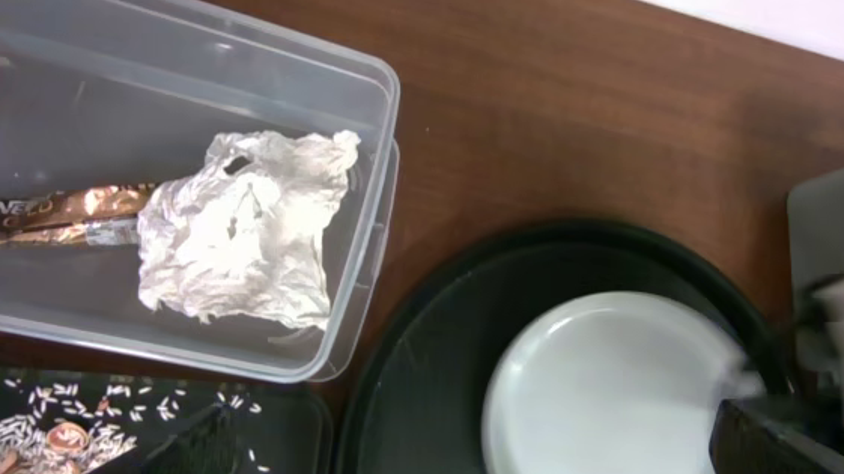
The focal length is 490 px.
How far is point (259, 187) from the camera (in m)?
0.303
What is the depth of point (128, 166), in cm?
33.2
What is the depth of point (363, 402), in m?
0.326
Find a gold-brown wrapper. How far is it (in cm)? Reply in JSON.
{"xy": [78, 217], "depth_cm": 29.5}
